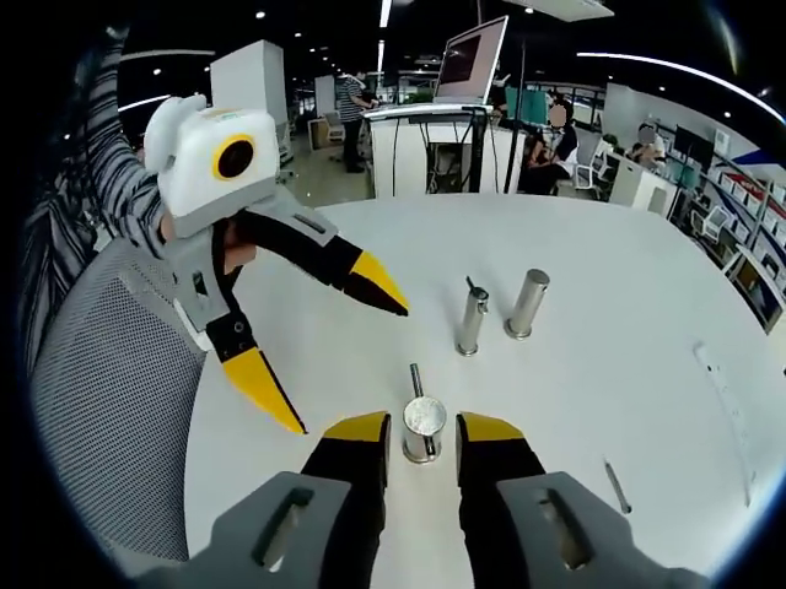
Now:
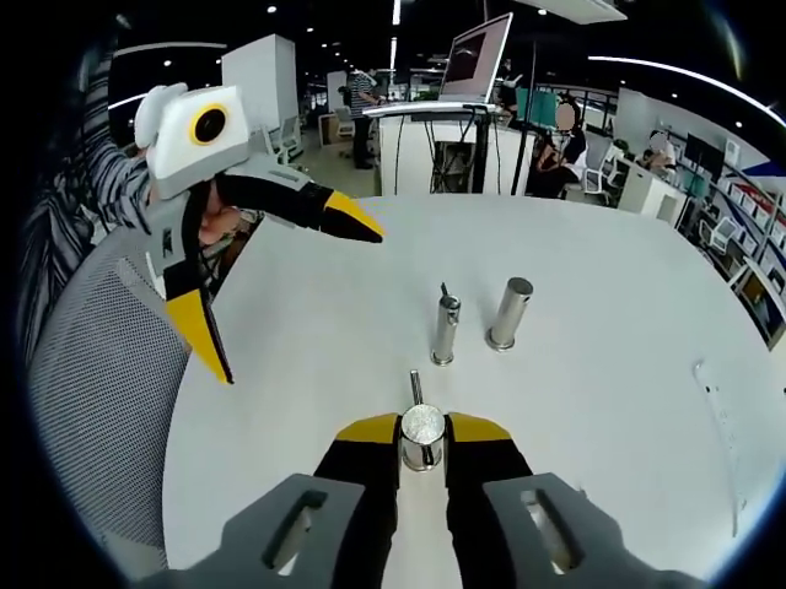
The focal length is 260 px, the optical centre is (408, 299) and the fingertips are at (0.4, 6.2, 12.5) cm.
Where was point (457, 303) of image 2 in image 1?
[485, 294]
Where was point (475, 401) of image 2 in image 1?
[495, 392]
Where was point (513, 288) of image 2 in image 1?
[533, 279]
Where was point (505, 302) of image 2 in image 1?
[523, 292]
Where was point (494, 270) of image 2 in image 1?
[504, 265]
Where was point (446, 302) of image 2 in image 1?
[476, 293]
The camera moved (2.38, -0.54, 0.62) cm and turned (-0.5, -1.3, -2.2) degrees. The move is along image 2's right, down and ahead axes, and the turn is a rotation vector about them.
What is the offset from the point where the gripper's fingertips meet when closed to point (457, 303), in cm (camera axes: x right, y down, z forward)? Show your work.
In image 1: (485, 294)
Lens distortion: small
With the camera's turn undone = (485, 294) rotated by (0.5, 1.3, 2.2) degrees = (492, 295)
Shift in x = 492 - 457 = 35 px
Pixels from centre = 492 - 408 = 84 px
Depth = (focal length × move right - pixels from centre × move ahead) / shift = (260 × 2.38 - 84 × 0.62) / 35 = (618.8 - 52.08) / 35 = 566.72 / 35 = 16.2 cm
Right of the camera = (x - centre x) × depth / focal length = (457 - 408) × 16.2 / 260 = 3.1 cm
Down from the camera = (y - centre y) × depth / focal length = (303 - 299) × 16.2 / 260 = 0.2 cm
From the fingertips = (right, down, depth) - fingertips = (3.1, 0.2, 16.2) - (0.4, 6.2, 12.5) = (2.7, -6.0, 3.7) cm
Between the fingers? no
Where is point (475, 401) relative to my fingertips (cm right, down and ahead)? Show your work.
In image 1: (495, 392)
Lens distortion: too large to triangulate
Depth by eye ≈ 17.4 cm
Right of the camera ≈ 4.9 cm
Down from the camera ≈ 7.4 cm
From the fingertips = (right, down, depth) - fingertips = (4.9, 7.4, 17.4) - (0.4, 6.2, 12.5) = (4.5, 1.2, 4.9) cm
Between the fingers? no
